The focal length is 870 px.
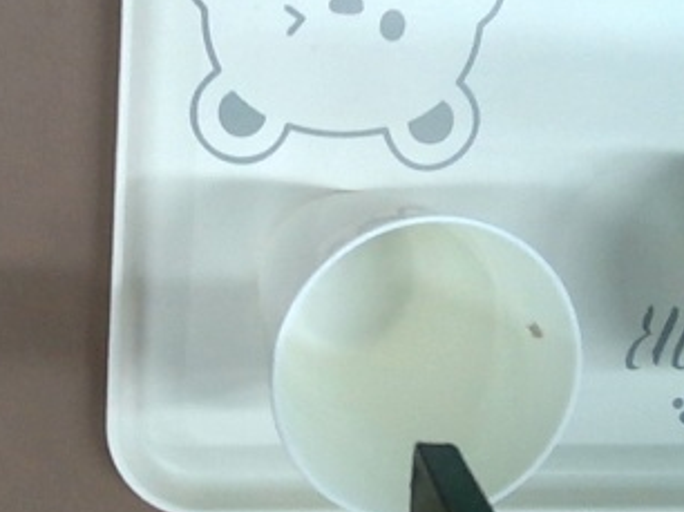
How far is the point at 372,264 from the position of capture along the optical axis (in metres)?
0.291

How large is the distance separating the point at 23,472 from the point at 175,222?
10.0 centimetres

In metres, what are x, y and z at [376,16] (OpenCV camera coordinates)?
(0.011, -0.075, 0.271)

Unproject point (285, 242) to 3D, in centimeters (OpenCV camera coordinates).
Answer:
(-1.8, -0.5, 27.5)

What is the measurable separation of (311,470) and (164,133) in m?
0.112

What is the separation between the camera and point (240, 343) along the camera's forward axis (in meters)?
0.287

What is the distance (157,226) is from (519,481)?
0.416 ft

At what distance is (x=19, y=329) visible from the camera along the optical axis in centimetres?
27.3

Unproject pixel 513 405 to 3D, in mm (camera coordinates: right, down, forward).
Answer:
(46, 40, 253)

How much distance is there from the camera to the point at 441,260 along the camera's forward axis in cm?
29.0

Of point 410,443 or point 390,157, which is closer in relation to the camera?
point 410,443

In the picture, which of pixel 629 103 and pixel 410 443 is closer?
pixel 410 443

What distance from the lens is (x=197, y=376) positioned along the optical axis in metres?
0.287

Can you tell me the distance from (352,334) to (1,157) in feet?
0.419

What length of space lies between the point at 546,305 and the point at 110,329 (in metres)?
0.129

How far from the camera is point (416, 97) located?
28.1 cm

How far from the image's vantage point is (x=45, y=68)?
25.4 centimetres

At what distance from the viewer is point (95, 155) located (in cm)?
26.4

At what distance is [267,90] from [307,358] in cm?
8.9

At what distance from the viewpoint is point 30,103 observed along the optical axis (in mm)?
255

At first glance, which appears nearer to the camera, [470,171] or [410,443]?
[410,443]
